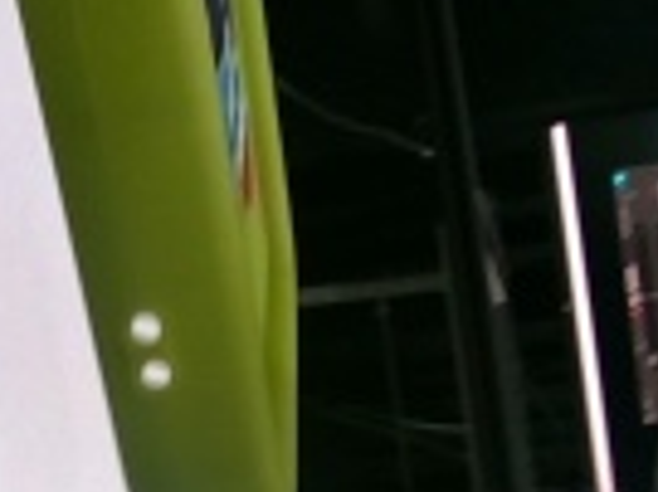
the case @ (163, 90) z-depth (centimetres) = 8.4
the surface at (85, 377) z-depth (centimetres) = 30.5
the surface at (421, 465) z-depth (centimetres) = 178.2
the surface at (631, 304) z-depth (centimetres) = 130.5
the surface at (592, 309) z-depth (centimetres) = 130.8
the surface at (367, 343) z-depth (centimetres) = 174.2
